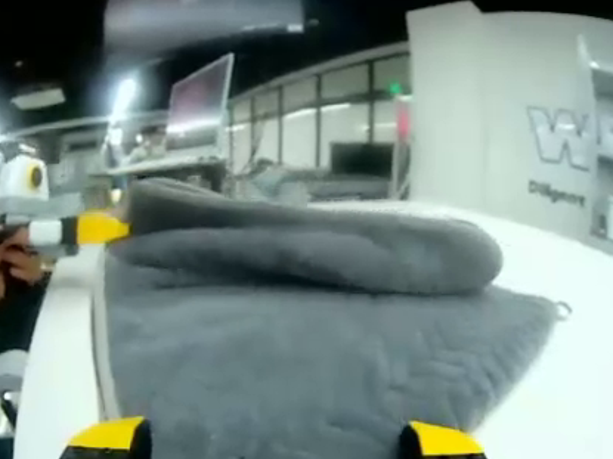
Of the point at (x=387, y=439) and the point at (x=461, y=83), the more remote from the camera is the point at (x=461, y=83).
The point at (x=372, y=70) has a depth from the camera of 144.0 in.
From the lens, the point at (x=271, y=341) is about 6.4 in away.
